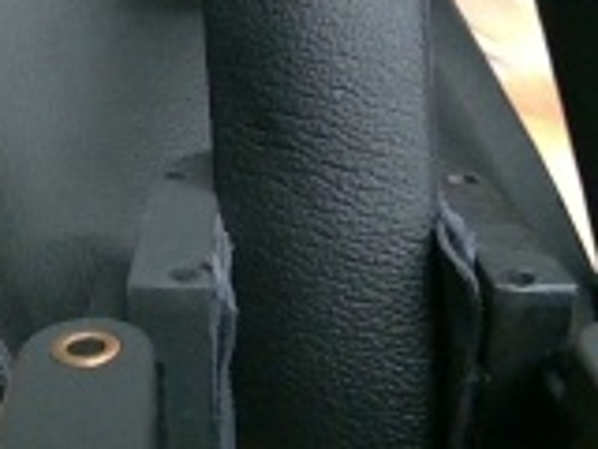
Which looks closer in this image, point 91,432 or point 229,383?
point 91,432

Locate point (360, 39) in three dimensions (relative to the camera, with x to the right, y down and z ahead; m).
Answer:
(0.006, -0.019, 0.085)

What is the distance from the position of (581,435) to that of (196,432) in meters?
0.033

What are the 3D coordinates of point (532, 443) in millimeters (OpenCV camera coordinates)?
(23, 21, 82)

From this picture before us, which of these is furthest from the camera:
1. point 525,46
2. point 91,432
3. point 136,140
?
point 525,46

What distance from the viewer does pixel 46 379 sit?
65mm

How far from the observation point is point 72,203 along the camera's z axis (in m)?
0.113

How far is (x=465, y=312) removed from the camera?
80 mm

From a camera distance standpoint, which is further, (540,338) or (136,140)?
(136,140)

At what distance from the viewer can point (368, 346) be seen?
0.083 metres

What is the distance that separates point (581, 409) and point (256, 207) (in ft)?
0.116

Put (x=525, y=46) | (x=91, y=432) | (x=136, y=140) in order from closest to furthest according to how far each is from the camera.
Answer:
(x=91, y=432) < (x=136, y=140) < (x=525, y=46)

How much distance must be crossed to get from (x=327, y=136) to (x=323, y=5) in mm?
14

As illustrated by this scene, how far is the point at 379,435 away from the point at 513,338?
0.017m

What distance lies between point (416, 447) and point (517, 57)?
0.191 m

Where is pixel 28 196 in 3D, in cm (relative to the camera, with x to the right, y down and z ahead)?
(-3.7, -0.4, 10.9)

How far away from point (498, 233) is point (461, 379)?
0.63 inches

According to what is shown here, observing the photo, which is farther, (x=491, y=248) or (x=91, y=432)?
(x=491, y=248)

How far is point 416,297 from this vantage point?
84mm

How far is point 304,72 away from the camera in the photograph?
8.4cm

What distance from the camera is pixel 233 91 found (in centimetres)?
8.4

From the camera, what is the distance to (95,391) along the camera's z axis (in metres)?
0.064

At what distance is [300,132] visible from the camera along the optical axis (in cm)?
8.3
